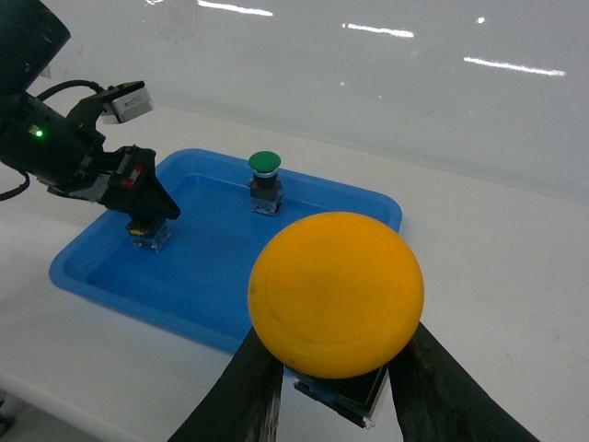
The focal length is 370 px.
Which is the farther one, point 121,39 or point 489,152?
point 121,39

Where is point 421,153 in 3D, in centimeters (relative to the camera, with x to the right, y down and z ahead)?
(19.5, -12.0, 58.3)

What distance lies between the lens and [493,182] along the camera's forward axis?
0.547 metres

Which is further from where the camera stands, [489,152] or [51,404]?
[489,152]

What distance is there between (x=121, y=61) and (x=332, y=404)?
794mm

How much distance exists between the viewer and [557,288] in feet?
1.316

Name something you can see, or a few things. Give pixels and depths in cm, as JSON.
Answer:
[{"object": "yellow button", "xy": [336, 293], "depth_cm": 7.0}]

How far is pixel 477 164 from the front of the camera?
56.3 cm

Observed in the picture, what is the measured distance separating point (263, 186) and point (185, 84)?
0.366 m

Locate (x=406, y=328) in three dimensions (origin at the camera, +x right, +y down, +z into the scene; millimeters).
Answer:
(20, 19, 69)

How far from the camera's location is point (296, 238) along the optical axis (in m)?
0.078

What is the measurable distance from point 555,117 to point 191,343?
0.547m

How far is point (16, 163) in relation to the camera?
0.284 m

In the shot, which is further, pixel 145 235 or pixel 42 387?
pixel 145 235

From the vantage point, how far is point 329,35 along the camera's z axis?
556 mm

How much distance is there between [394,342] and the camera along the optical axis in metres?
0.068

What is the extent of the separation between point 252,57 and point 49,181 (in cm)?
41.1

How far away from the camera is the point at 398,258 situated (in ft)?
0.244
